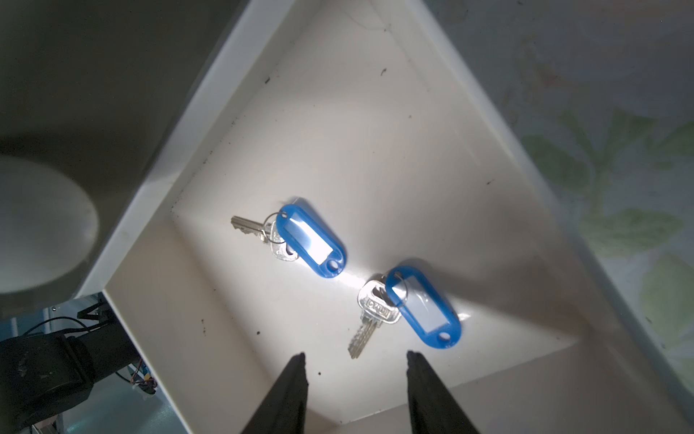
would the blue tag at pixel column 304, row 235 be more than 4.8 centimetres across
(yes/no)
no
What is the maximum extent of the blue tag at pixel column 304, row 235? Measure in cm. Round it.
5 centimetres
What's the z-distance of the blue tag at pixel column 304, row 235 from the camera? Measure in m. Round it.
0.14 metres
